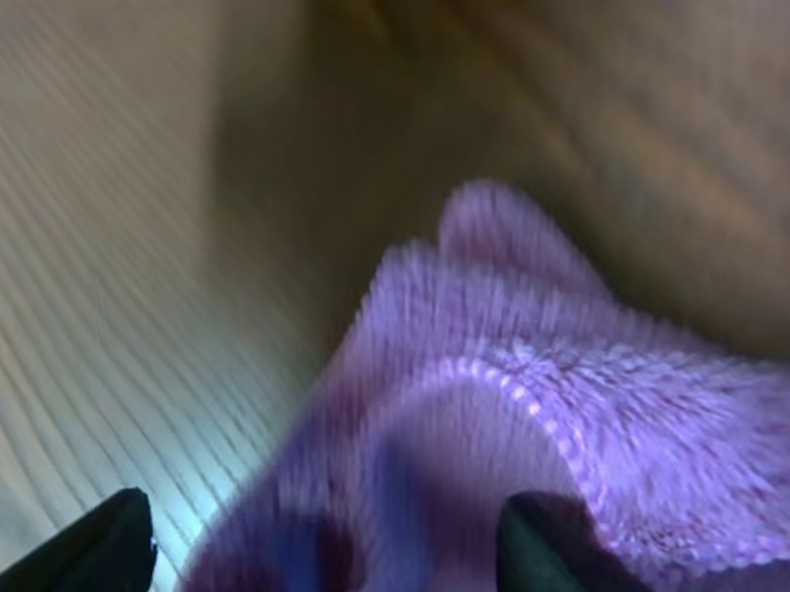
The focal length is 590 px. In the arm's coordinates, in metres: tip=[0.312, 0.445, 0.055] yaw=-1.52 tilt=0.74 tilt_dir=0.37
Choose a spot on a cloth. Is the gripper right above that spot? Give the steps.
Cloth: pixel (505, 387)
Spot straight below the gripper: (362, 528)
Error right in the image ≈ 0.030 m
Error up in the image ≈ 0.026 m
Image right, in the arm's axes = (cos(yaw), sin(yaw)) = (cos(-1.52), sin(-1.52)) = (0.051, -0.999)
Image up, in the arm's axes = (-sin(yaw), cos(yaw)) = (0.999, 0.051)
Move = error right × image right + error up × image up = 0.030 × (0.051, -0.999) + 0.026 × (0.999, 0.051) = (0.028, -0.029) m
Target = tip + move = (0.312, 0.445) + (0.028, -0.029) = (0.340, 0.416) m
Length of the move = √(0.028² + (-0.029)²) = 0.040 m
Lined up (within 0.02 m)? 0.040 ≥ 0.02, so no
